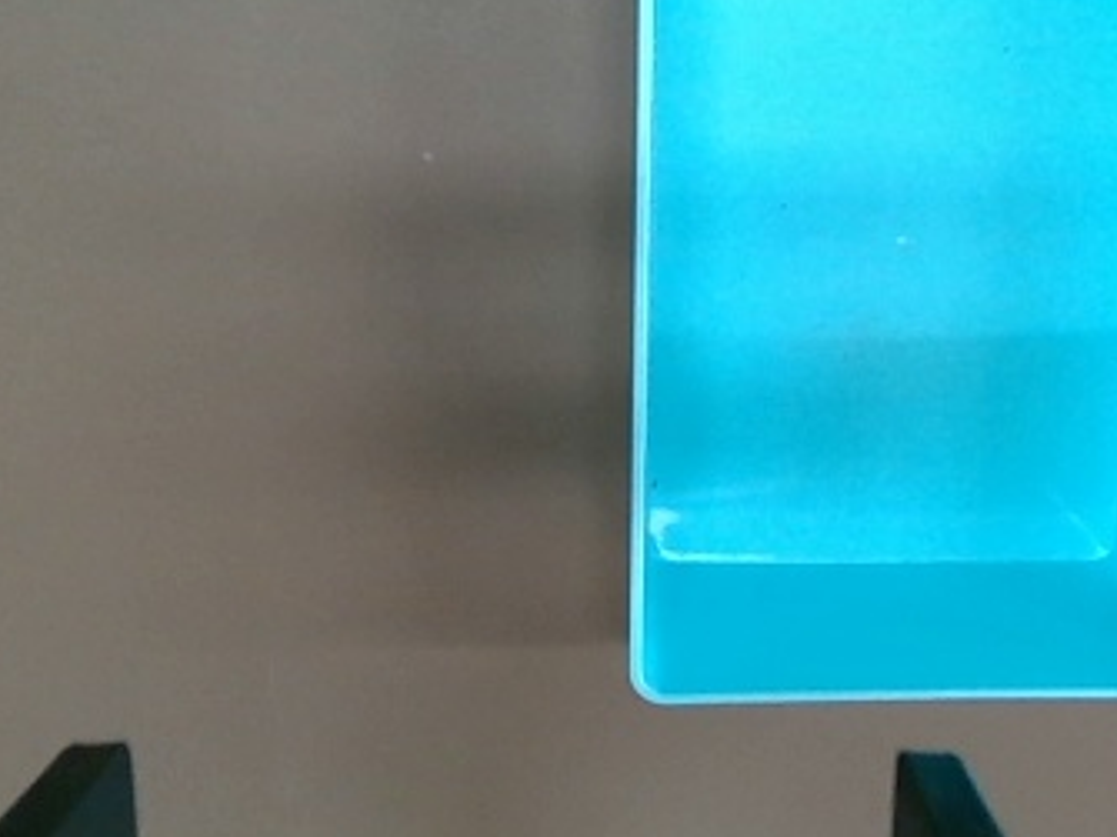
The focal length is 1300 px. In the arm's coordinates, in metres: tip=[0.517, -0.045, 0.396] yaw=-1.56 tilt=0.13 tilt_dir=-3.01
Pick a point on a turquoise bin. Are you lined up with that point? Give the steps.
Turquoise bin: pixel (968, 261)
Going straight down, the gripper lands at: (560, 229)
Offset right in the picture ~ 0.176 m
Offset up in the picture ~ -0.017 m
Picture right, in the arm's axes = (cos(yaw), sin(yaw)) = (cos(-1.56), sin(-1.56)) = (0.011, -1.000)
Picture up, in the arm's axes = (-sin(yaw), cos(yaw)) = (1.000, 0.011)
Move = offset right * picture right + offset up * picture up = 0.176 * (0.011, -1.000) + (-0.017) * (1.000, 0.011) = (-0.015, -0.176) m
Target = tip + move = (0.517, -0.045) + (-0.015, -0.176) = (0.502, -0.221) m
Distance to move = sqrt((-0.015)**2 + (-0.176)**2) = 0.177 m
Lined up (within 0.02 m)? 0.177 >= 0.02, so no
